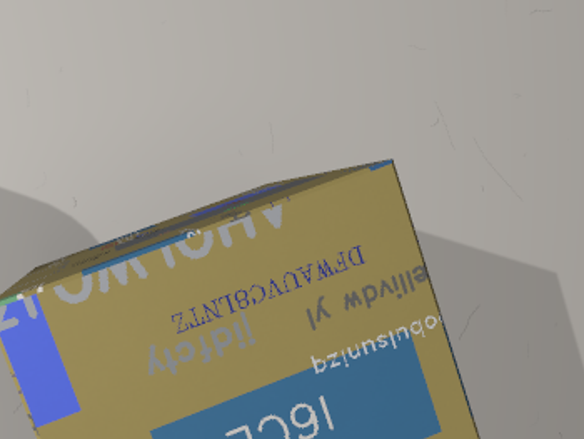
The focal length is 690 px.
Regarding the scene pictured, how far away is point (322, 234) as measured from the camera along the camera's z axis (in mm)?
127

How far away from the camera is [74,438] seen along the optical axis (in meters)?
0.12

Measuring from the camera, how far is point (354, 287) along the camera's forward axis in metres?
0.13

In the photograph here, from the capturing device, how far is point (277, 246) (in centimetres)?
12.5

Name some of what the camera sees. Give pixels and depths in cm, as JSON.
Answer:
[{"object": "box", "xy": [237, 378], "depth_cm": 12.3}]

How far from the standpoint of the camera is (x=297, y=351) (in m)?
0.13
